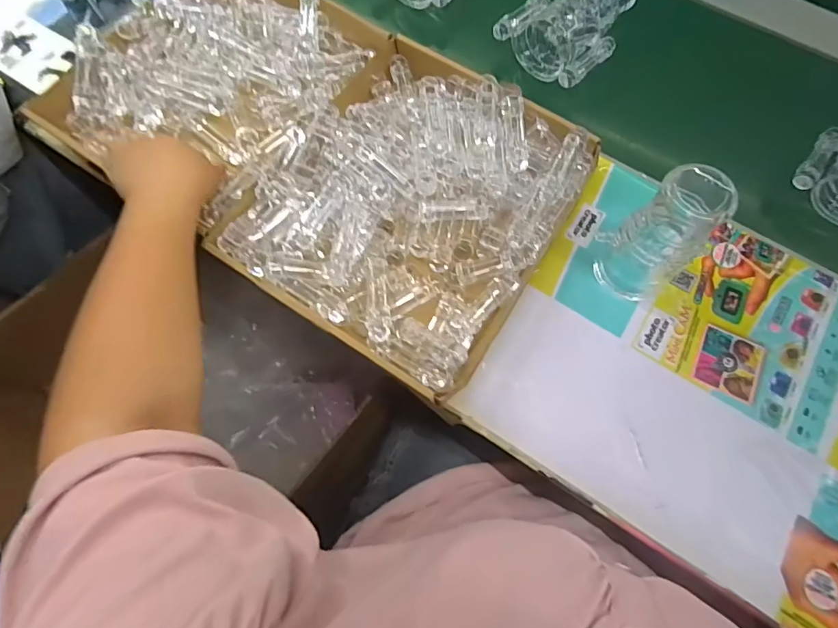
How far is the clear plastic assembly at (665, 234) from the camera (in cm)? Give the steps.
Edges: (607, 289), (724, 174)
Physical size: about 14.7 cm
Size in the image = sqrt((724 - 607)^2 + (289 - 174)^2) = 164 px
Focal length: about 480 px
Distance = focal length * physical size / size in the image = 480 * 14.7 / 164 = 43.0 cm
